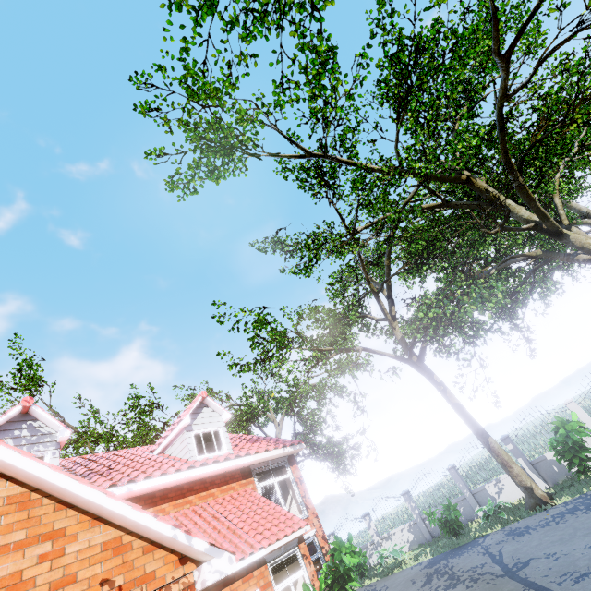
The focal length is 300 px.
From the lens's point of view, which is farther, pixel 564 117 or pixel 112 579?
pixel 564 117

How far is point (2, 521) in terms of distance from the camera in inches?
135

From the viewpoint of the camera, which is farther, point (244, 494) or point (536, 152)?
point (536, 152)

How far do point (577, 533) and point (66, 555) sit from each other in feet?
40.3

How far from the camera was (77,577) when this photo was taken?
3.48m

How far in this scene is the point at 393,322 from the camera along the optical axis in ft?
56.9

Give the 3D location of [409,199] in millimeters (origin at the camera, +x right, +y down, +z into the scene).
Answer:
(6398, -5362, 16578)

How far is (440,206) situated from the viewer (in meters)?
13.8

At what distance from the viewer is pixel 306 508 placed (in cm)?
1295

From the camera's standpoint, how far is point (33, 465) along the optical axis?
3.70 meters

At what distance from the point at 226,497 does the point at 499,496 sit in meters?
13.3

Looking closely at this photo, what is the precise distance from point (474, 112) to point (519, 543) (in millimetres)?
15794

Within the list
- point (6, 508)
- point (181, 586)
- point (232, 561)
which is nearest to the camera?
point (6, 508)

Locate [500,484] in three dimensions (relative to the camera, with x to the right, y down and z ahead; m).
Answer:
(10.13, 9.31, 14.57)

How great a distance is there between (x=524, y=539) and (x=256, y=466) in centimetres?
986

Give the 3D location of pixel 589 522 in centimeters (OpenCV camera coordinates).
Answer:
(855, 659, 859)

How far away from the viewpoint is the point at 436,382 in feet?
50.1

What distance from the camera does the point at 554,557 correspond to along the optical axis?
7824 millimetres

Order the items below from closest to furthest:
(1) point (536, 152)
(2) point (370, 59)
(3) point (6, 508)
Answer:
(3) point (6, 508) < (2) point (370, 59) < (1) point (536, 152)

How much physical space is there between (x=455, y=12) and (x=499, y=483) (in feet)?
67.7

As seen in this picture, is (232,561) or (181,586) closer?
(181,586)

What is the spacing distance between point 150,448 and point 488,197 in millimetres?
19374

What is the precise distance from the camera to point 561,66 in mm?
23078
